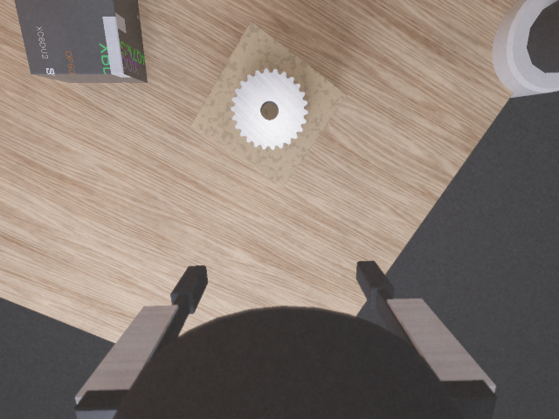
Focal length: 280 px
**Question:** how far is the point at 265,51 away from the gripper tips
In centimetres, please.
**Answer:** 15.3 centimetres

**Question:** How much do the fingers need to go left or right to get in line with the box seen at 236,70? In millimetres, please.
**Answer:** 32 millimetres to the left

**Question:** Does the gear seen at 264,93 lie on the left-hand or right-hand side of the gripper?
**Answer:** left

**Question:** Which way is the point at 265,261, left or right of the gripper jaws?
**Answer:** left

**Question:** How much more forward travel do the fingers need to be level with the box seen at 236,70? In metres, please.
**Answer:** 0.079 metres

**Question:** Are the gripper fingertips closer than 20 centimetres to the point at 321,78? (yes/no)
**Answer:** yes

